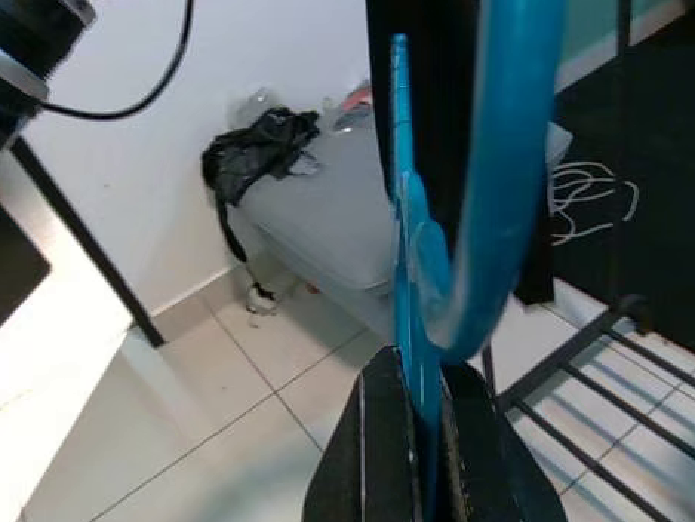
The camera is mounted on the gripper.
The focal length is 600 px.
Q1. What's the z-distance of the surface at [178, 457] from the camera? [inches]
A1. The camera is 46.1 in from the surface at [178, 457].

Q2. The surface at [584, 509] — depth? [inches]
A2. Roughly 33.5 in.

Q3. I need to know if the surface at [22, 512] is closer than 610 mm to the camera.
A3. No.

